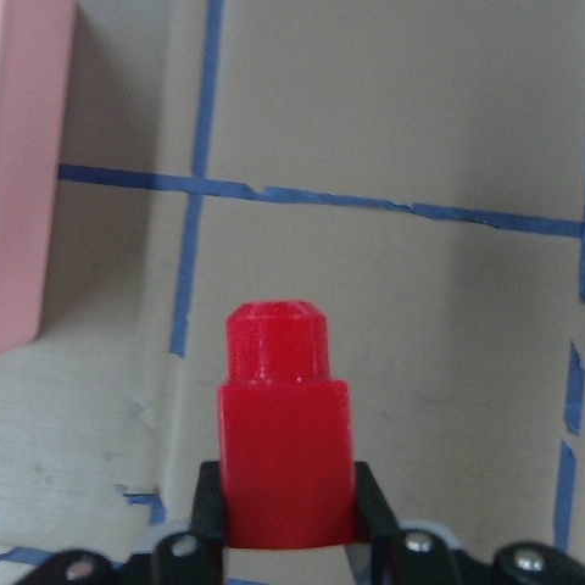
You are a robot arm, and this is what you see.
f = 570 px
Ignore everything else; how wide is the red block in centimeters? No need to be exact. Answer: 3
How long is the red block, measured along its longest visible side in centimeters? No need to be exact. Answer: 6
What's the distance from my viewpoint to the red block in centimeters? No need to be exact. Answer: 14
